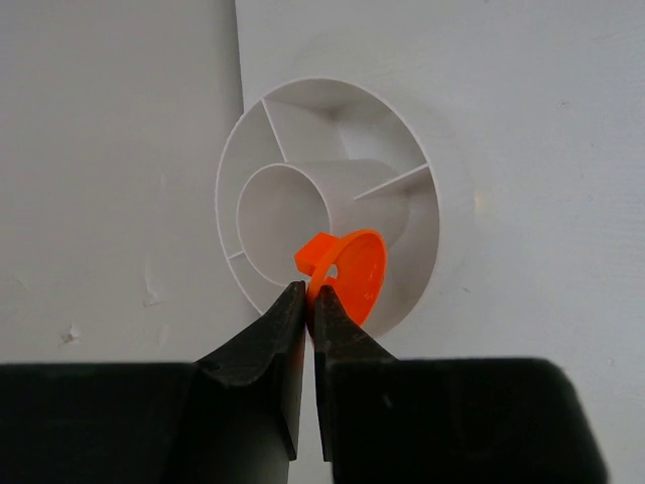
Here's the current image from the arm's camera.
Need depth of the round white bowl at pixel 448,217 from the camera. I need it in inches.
7.4 in
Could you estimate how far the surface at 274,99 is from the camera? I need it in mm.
221 mm
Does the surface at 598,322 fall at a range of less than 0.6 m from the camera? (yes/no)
yes
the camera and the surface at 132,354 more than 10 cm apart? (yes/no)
yes
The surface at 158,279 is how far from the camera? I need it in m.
0.304 m
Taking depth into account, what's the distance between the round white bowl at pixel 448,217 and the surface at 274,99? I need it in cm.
11.6 cm
